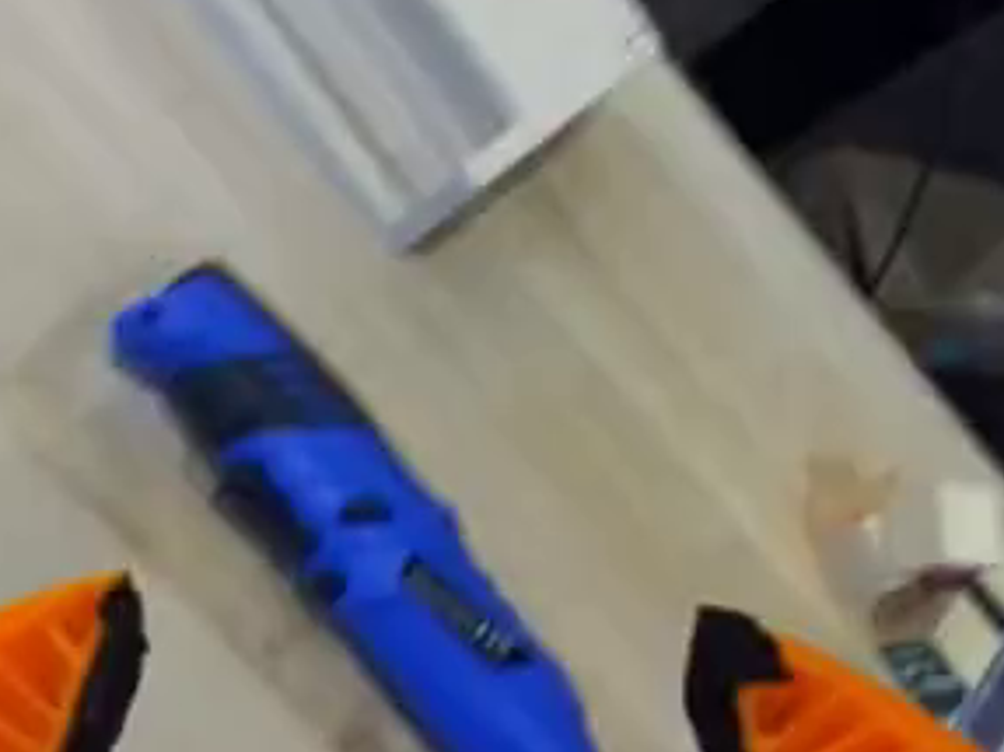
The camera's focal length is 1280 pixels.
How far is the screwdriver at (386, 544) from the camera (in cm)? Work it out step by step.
Real size ≈ 5.0 cm
Opposite edges: (316, 606), (440, 498)
Size in pixels = √((440 − 316)² + (606 − 498)²) = 164 px
Distance = focal length × real size ÷ size in pixels = 1280 × 5.0 ÷ 164 = 39.0 cm
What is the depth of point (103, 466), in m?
0.382
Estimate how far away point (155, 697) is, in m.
0.377
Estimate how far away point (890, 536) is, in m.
0.483
